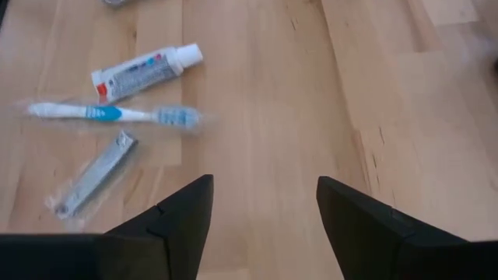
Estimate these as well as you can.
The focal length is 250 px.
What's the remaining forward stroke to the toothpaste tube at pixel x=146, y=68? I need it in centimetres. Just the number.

12.9

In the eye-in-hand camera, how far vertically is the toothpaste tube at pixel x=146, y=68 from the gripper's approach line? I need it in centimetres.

up 3.8

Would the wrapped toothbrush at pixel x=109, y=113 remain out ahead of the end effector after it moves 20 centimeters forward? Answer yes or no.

no

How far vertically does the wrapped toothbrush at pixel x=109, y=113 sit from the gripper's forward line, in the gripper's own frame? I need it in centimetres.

up 0.3

